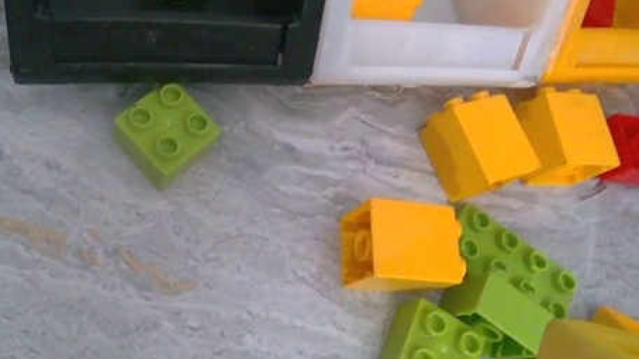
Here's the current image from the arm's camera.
### On a centred gripper, which side is a bumper pad against the orange-yellow lego near (479, 149) least needed, left or right?
(1) left
(2) right
(1) left

### If someone accidentally deleted half the image and the orange-yellow lego near (479, 149) vanished, which half went, right or left?
(1) left
(2) right
(2) right

